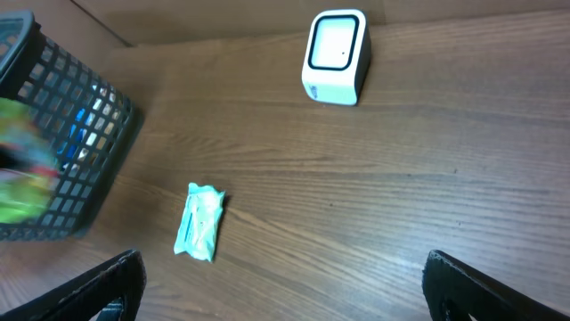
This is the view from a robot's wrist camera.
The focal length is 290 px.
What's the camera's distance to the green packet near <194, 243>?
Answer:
~488 mm
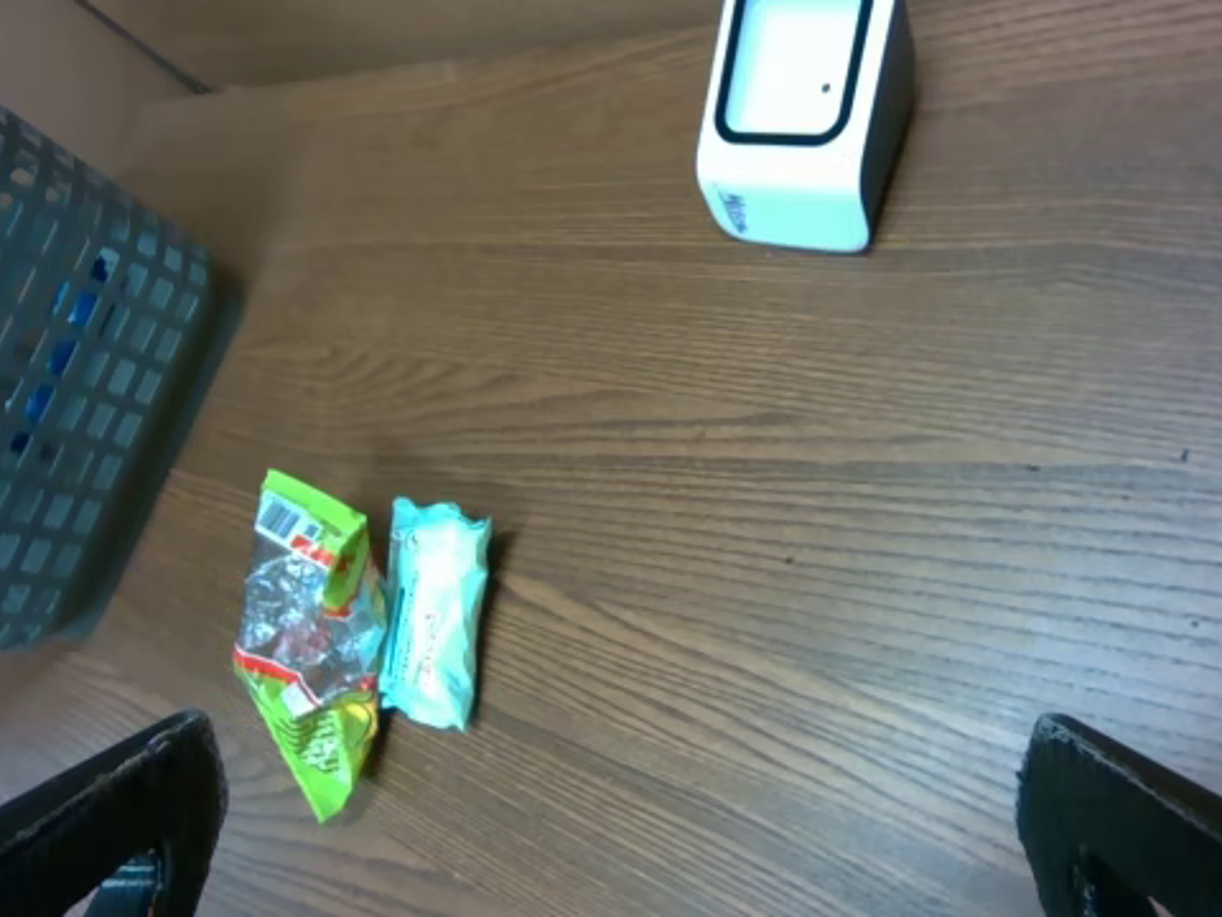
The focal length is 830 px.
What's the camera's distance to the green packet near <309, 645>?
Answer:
~468 mm
